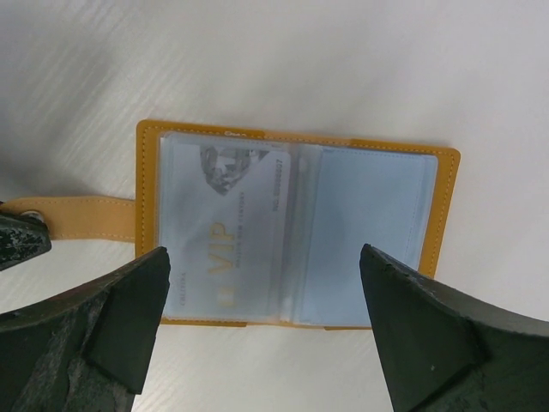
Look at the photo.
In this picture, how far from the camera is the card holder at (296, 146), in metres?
Roughly 0.163 m from the viewpoint.
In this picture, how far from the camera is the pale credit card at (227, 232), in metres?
Roughly 0.165 m from the viewpoint.
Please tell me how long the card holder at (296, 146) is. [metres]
My estimate is 0.161 m.
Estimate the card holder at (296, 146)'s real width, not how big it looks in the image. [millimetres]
About 101 mm across.
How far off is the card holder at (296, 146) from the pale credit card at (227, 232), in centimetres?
That's roughly 5.3 cm.
